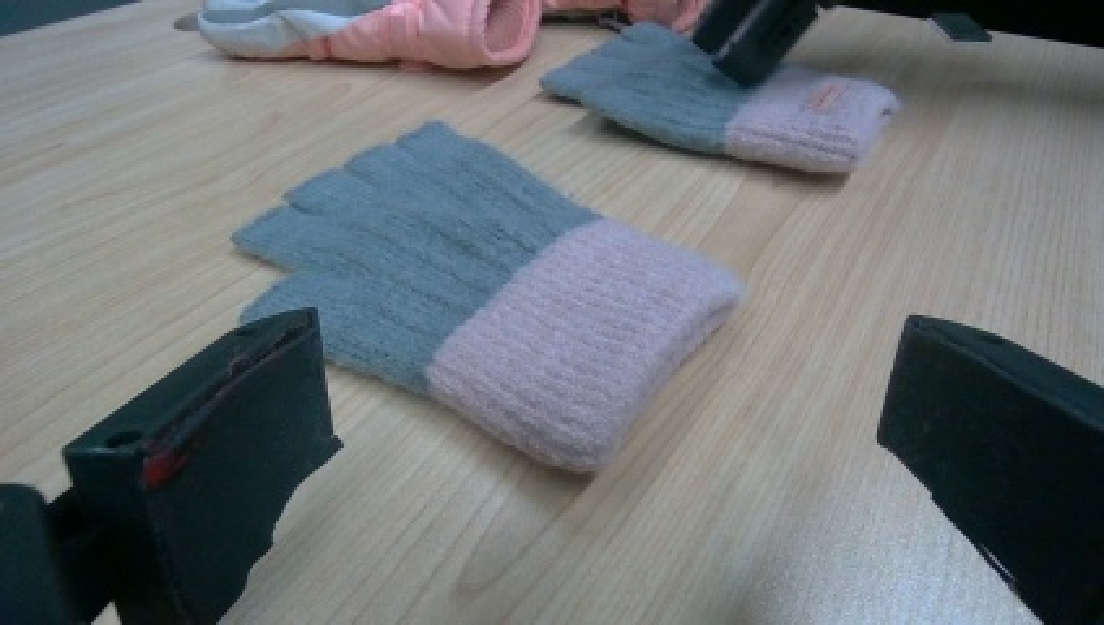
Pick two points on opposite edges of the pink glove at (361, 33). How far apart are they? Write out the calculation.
Actual span ~ 18.8 cm
Edge pixels: (201, 33), (535, 33)
Apparent span = 535 - 201 = 334 px
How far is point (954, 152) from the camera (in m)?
0.241
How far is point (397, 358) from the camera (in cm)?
15.3
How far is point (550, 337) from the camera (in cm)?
14.6
